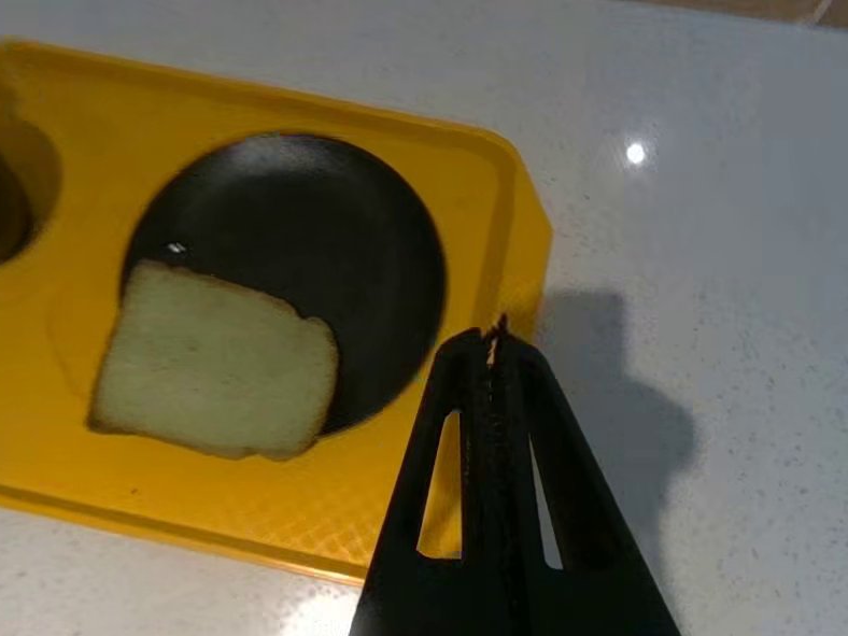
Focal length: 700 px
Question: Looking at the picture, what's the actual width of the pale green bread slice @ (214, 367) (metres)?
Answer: Around 0.134 m, I'd say.

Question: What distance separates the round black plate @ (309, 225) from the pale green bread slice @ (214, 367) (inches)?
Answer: I get 4.3 in.

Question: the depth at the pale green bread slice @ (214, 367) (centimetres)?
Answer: 40.4 cm, roughly.

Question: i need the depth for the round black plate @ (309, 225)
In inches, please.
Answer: It's 17.2 in away.

